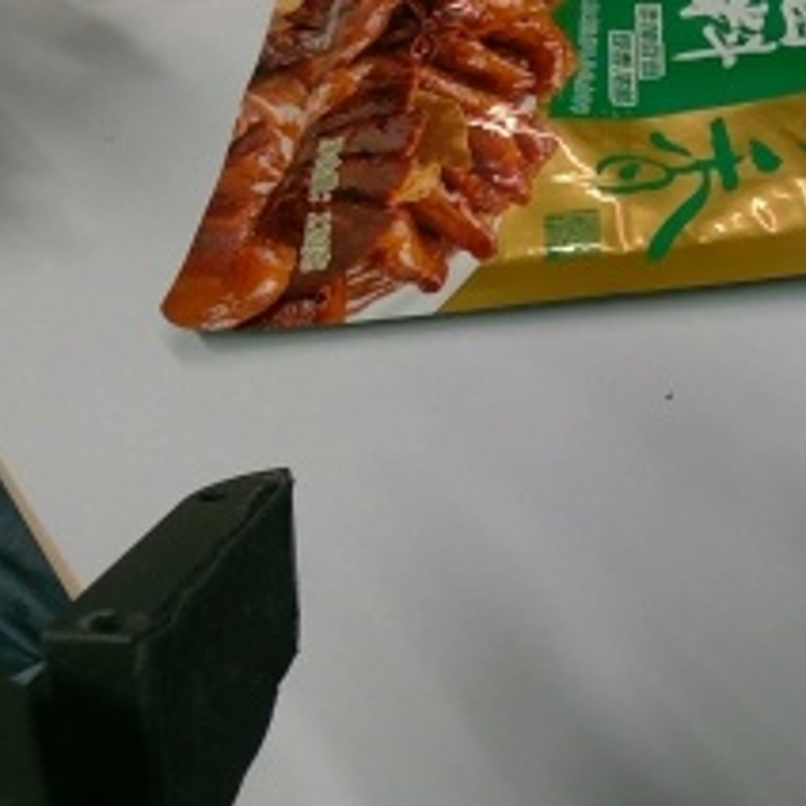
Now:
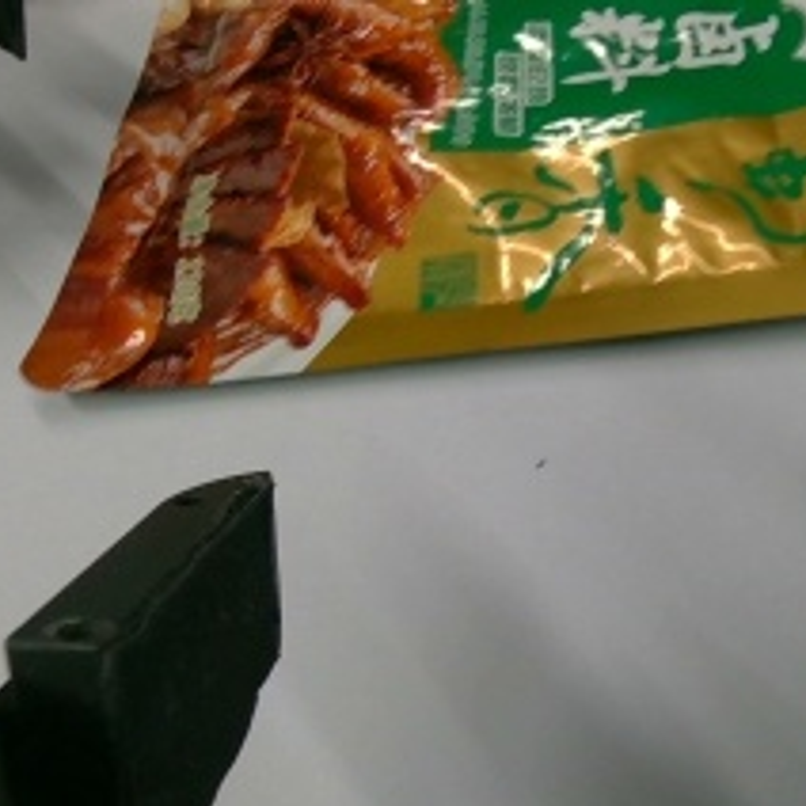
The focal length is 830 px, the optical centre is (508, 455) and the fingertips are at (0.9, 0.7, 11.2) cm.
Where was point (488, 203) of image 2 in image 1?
[607, 165]
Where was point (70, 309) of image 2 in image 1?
[203, 258]
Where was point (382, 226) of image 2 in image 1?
[506, 184]
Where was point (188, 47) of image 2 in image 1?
[303, 28]
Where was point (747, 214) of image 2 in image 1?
out of view
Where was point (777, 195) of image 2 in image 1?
out of view
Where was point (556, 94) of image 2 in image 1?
[668, 69]
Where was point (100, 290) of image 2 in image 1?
[231, 242]
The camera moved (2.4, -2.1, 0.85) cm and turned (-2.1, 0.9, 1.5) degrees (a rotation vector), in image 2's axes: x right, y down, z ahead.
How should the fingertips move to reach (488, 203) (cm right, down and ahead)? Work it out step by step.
Same point in image 1: (607, 165)
Lens distortion: small
With the camera's turn undone = (607, 165) rotated by (2.1, -0.9, -1.5) degrees = (587, 129)
Shift in x = 587 - 488 = 99 px
Pixels from centre = 587 - 508 = 79 px
Depth = (focal length · move right - pixels from centre · move ahead) / shift = (830 · 2.4 - 79 · 0.85) / 99 = (1992 - 67.15) / 99 = 1924.85 / 99 = 19.4 cm
Right of the camera = (x - centre x) · depth / focal length = (488 - 508) · 19.4 / 830 = -0.5 cm
Down from the camera = (y - centre y) · depth / focal length = (203 - 455) · 19.4 / 830 = -5.9 cm
Offset = (right, down, depth) - fingertips = (-0.5, -5.9, 19.4) - (0.9, 0.7, 11.2) = (-1.4, -6.6, 8.2) cm
Is that point where the fingertips would close? no
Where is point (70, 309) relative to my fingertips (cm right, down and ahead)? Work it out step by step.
Same point in image 1: (203, 258)
Lens distortion: small
With the camera's turn undone = (203, 258) rotated by (2.1, -0.9, -1.5) degrees = (180, 233)
Shift in x = 180 - 70 = 110 px
Pixels from centre = 180 - 508 = -328 px
Depth = (focal length · move right - pixels from centre · move ahead) / shift = (830 · 2.4 - (-328) · 0.85) / 110 = (1992 - (-278.8)) / 110 = 2270.8 / 110 = 20.6 cm
Right of the camera ≈ -11.0 cm
Down from the camera ≈ -3.7 cm
Offset = (right, down, depth) - fingertips = (-11.0, -3.7, 20.6) - (0.9, 0.7, 11.2) = (-11.9, -4.4, 9.4) cm
Is that point where the fingertips would close? no
